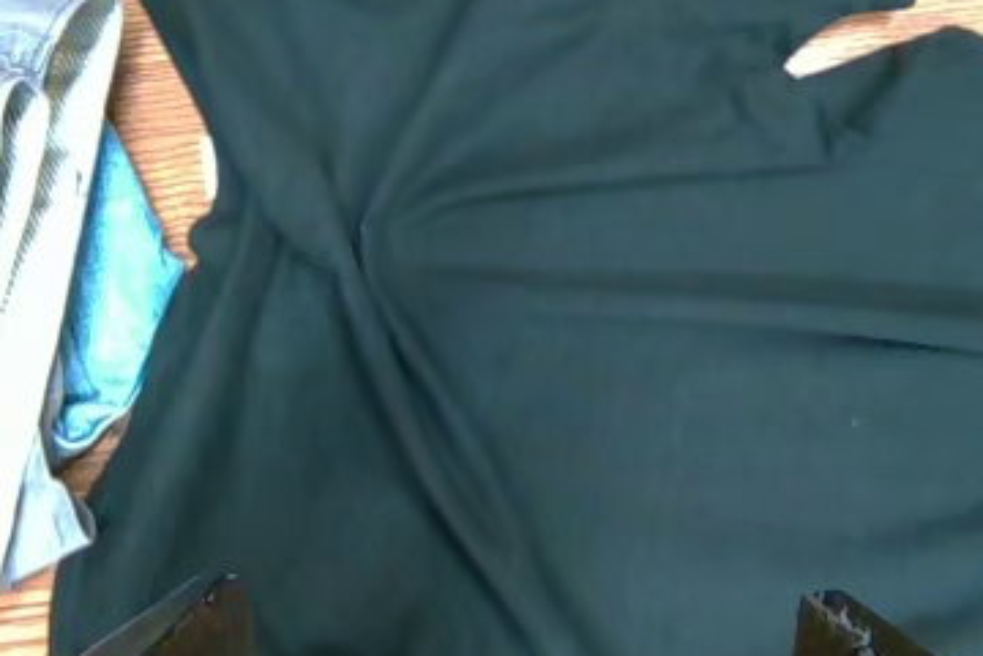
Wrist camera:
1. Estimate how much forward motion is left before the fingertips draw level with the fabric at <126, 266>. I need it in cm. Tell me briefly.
25.1 centimeters in the pointing direction.
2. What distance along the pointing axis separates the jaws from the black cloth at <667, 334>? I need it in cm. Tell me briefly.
26.4 centimeters in the pointing direction.
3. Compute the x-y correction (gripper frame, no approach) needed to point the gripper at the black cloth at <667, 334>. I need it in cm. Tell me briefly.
You'd move 6.0 centimeters to the right and 10.4 centimeters down.
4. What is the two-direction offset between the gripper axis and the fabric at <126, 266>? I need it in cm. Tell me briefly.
It's 15.9 centimeters to the left and 6.7 centimeters down.
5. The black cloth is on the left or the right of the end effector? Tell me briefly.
Right, judging by the image.
